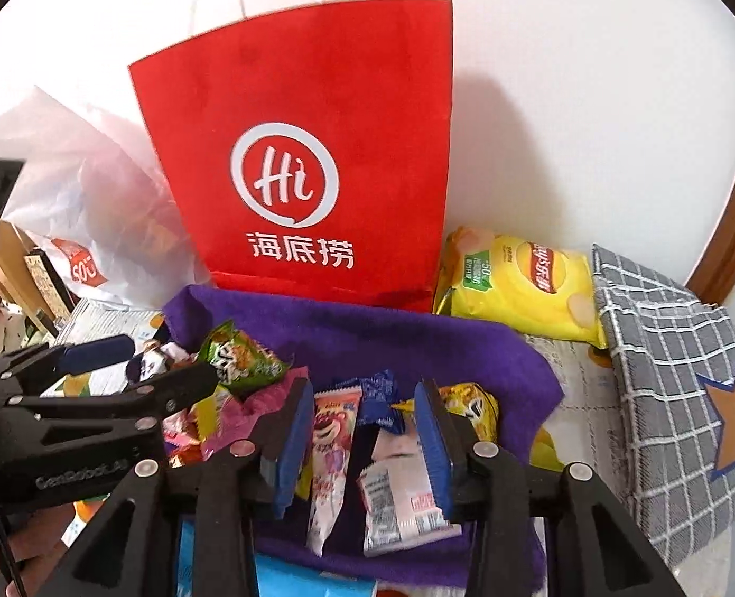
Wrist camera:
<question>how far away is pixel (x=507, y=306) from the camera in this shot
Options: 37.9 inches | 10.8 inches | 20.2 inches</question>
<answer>10.8 inches</answer>
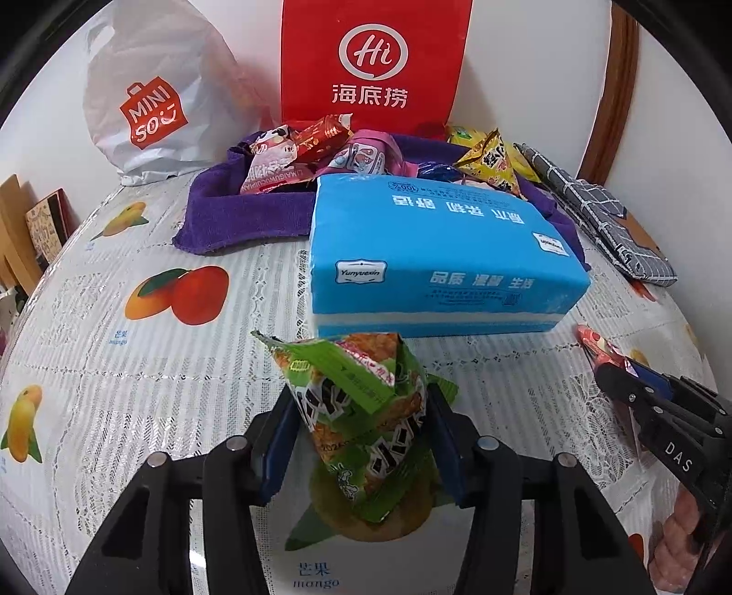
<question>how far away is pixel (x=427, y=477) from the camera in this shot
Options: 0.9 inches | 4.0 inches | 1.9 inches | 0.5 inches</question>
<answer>4.0 inches</answer>
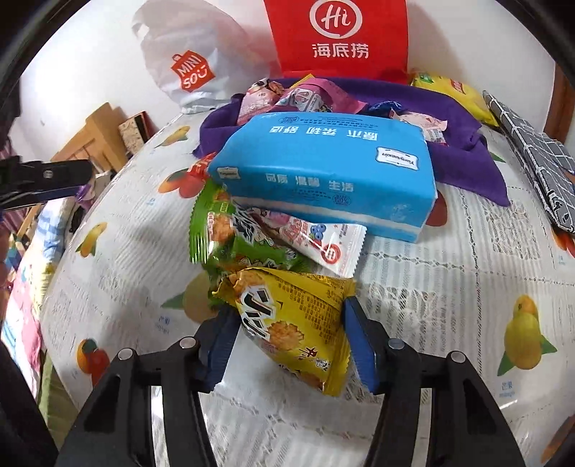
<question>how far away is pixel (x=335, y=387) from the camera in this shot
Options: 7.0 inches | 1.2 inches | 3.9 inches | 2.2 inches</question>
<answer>3.9 inches</answer>
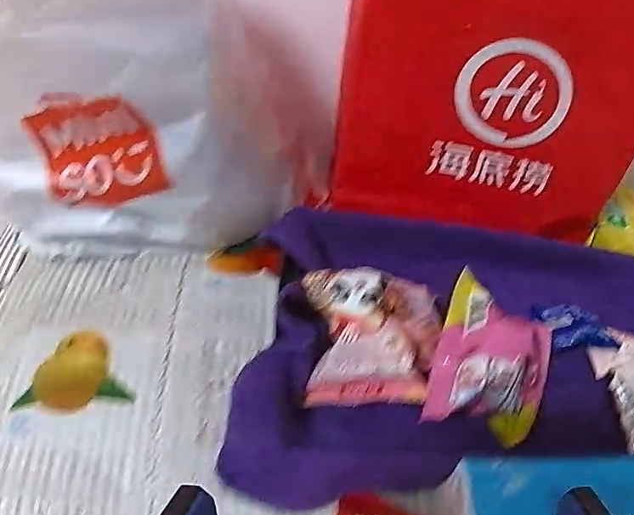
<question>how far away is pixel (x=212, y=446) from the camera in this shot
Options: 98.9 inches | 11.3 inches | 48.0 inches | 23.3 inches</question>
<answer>11.3 inches</answer>
